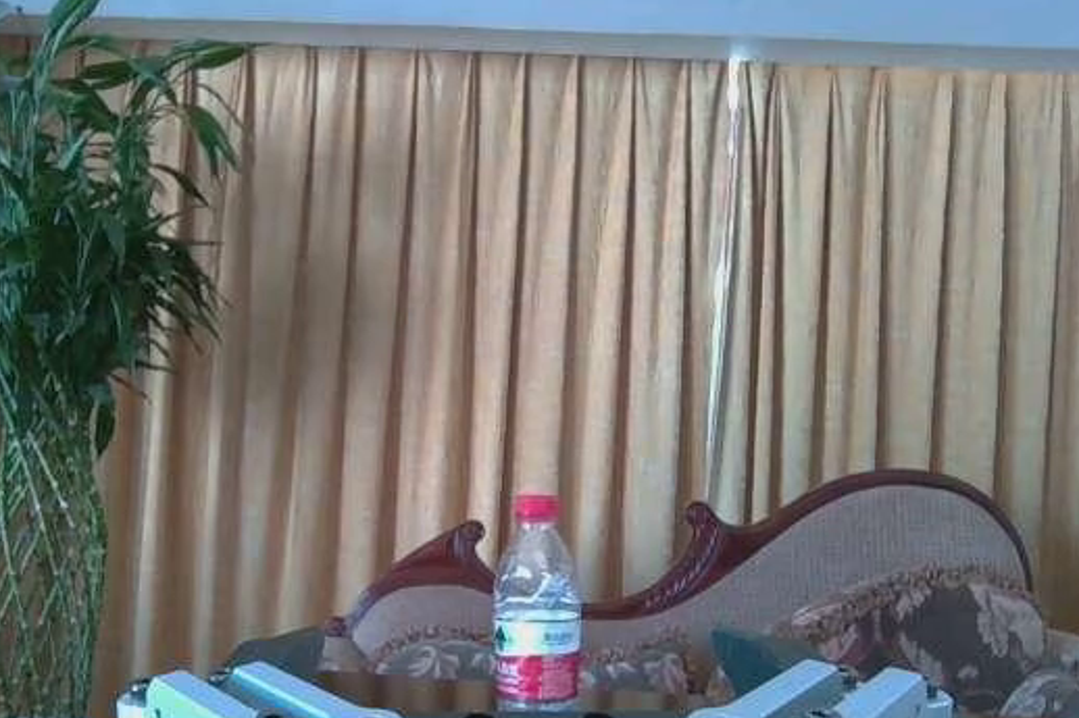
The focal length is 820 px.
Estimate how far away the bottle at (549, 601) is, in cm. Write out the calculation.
Physical span ≈ 6.4 cm
Opposite edges: (494, 601), (582, 601)
Span in pixels = 582 - 494 = 88 px
Depth = focal length × physical span / span in pixels = 820 × 6.4 / 88 = 59.6 cm
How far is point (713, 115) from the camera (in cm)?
256.8
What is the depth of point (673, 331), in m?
2.54
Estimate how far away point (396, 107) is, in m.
2.61
